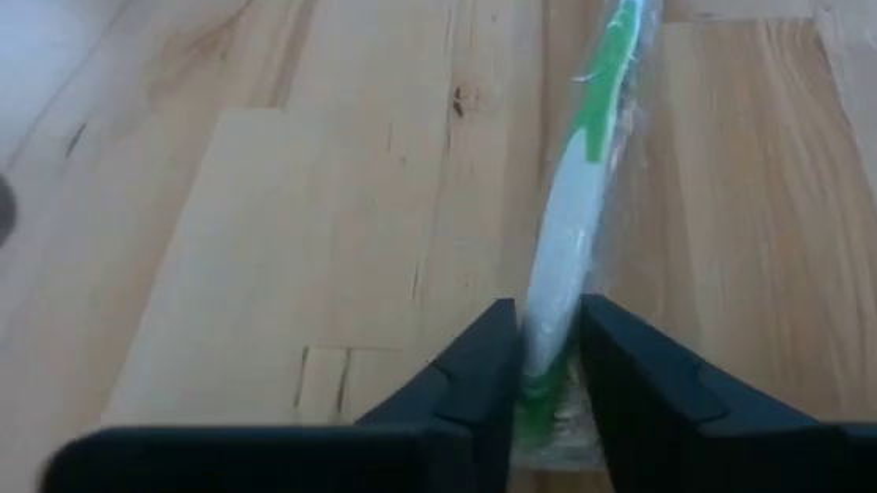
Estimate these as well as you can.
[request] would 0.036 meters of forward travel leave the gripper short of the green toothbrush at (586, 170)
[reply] No.
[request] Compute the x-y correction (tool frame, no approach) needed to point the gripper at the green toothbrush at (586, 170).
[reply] Right by 0.009 meters, up by 0.025 meters.
